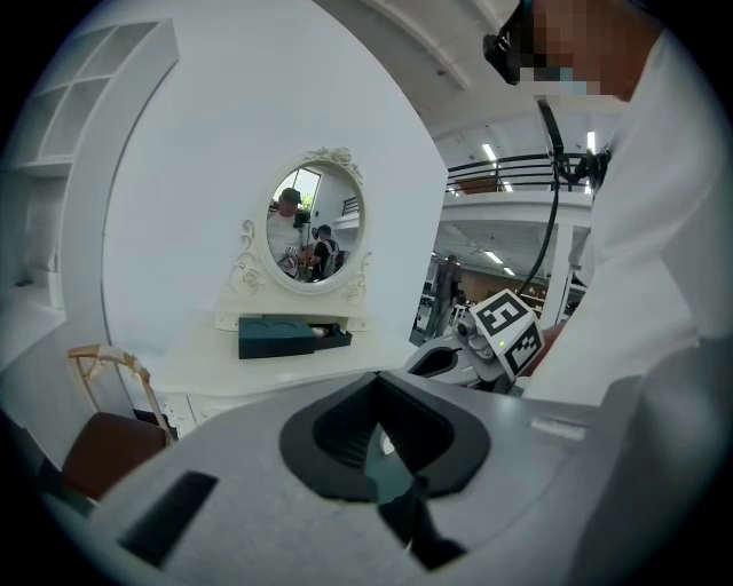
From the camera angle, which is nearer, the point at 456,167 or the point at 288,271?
the point at 288,271

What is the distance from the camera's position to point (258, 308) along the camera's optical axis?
0.590 meters

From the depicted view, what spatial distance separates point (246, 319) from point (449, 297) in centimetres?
288.3

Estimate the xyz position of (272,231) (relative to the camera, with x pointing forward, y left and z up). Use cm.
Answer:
(64.6, 41.8, 25.5)

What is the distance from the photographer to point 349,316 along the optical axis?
84.6 cm

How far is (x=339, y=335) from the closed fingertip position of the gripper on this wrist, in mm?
672

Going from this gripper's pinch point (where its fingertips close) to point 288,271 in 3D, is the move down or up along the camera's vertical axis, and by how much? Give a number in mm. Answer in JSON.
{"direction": "up", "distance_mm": 145}

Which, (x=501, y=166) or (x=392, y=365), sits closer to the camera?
(x=392, y=365)

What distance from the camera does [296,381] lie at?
44.1 cm

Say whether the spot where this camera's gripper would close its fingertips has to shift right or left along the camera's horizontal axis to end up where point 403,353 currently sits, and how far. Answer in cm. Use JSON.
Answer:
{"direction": "right", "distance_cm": 15.1}

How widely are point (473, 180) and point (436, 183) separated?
2.501 metres

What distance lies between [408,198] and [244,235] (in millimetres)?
980

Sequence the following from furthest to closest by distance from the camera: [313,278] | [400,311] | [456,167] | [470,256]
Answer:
[470,256], [456,167], [400,311], [313,278]

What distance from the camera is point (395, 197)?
0.994 metres

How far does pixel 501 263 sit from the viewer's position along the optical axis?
4226mm

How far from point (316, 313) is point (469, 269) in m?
5.513

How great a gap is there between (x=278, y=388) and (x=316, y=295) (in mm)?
490

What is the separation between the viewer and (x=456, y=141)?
2.402 m

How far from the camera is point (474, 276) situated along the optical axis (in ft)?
16.037

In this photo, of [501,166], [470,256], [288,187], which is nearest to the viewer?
[288,187]

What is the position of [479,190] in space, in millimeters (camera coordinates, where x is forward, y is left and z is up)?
(2796, -2136, 2016)

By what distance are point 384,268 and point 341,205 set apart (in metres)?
0.445

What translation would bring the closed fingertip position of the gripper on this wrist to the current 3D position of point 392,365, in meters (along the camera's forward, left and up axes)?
(0.559, -0.078, -0.248)

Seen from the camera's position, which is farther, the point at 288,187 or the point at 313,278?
the point at 313,278

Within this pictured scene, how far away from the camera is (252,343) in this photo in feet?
1.438

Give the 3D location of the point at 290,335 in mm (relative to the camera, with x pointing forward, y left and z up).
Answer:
(529, 267, -145)

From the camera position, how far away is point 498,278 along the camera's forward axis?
14.425 feet
